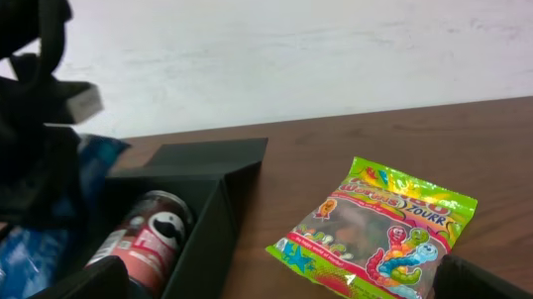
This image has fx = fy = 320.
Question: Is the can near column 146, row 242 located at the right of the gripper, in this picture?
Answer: No

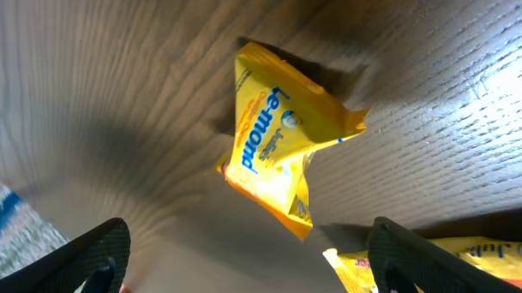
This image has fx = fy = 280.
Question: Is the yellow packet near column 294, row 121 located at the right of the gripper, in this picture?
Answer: Yes

